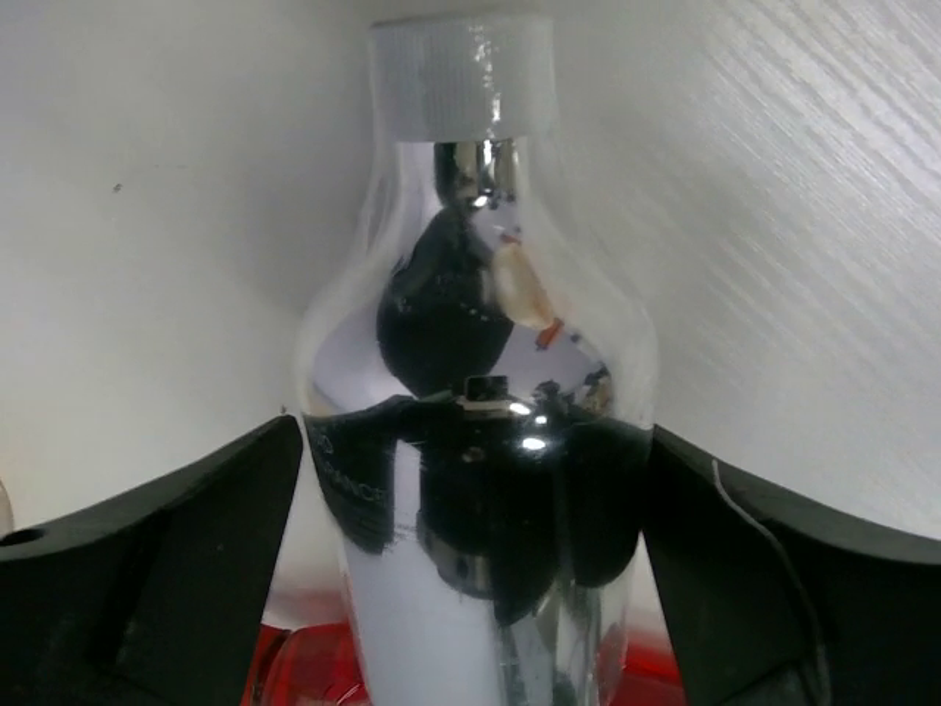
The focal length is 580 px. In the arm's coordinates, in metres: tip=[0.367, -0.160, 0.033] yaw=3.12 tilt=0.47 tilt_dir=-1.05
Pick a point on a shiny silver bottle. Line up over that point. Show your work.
Shiny silver bottle: at (478, 441)
Going straight down, the gripper lands at: (465, 432)
Gap right in the image ≈ 0.013 m
Gap up in the image ≈ 0.029 m
Image right, in the arm's axes = (cos(yaw), sin(yaw)) = (cos(3.12), sin(3.12)) = (-1.000, 0.022)
Image up, in the arm's axes = (-sin(yaw), cos(yaw)) = (-0.022, -1.000)
Move = gap right × image right + gap up × image up = 0.013 × (-1.000, 0.022) + 0.029 × (-0.022, -1.000) = (-0.014, -0.029) m
New position = tip + move = (0.367, -0.160) + (-0.014, -0.029) = (0.353, -0.189) m
Length of the move = √((-0.014)² + (-0.029)²) = 0.032 m
Already lined up (within 0.02 m)? 0.032 ≥ 0.02, so no
